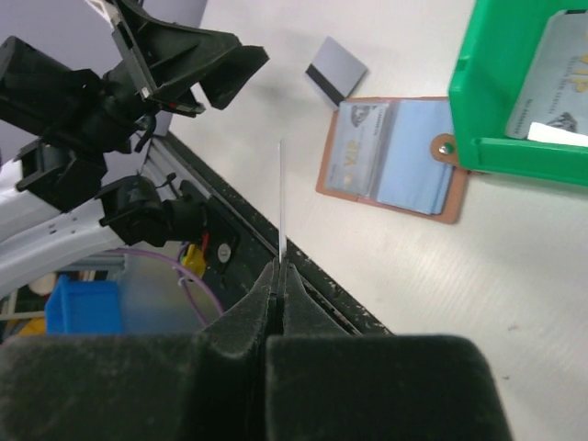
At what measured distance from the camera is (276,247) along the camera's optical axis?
0.456 m

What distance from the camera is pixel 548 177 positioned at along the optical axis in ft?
0.740

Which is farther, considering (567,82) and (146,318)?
(146,318)

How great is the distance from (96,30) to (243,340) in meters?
0.722

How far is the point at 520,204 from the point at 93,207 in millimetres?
470

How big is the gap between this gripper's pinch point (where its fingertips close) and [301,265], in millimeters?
277

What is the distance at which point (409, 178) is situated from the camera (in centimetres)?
31.6

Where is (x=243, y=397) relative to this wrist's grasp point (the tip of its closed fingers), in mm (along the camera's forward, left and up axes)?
(-97, 2, -6)

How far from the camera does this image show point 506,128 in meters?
0.269

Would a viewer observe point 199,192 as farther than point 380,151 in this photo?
Yes

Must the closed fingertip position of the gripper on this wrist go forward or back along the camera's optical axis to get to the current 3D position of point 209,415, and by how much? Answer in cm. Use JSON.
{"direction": "back", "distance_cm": 10.7}

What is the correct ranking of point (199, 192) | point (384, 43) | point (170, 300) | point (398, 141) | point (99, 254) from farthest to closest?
point (99, 254) → point (170, 300) → point (199, 192) → point (384, 43) → point (398, 141)

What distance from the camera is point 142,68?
29.9 cm

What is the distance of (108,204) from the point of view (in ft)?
1.523

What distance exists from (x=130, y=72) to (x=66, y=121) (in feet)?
0.271

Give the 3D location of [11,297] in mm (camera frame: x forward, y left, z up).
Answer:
(2119, 1696, -444)

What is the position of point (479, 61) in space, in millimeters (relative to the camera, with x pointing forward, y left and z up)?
(223, -114, 101)

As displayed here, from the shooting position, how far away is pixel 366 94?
36.8cm

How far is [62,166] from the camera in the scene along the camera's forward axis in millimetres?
361

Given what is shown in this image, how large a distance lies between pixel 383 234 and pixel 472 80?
0.515 feet

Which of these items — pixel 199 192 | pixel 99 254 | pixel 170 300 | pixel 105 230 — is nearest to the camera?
pixel 105 230

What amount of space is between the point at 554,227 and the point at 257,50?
11.16 inches

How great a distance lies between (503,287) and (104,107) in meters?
0.381

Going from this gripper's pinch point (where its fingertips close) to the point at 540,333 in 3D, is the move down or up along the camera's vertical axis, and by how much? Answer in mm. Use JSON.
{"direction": "down", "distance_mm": 58}

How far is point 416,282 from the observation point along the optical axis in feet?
1.034

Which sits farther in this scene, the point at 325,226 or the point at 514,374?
the point at 325,226

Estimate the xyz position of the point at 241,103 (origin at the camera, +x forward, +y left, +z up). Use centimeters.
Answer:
(53.0, 8.2, 17.6)
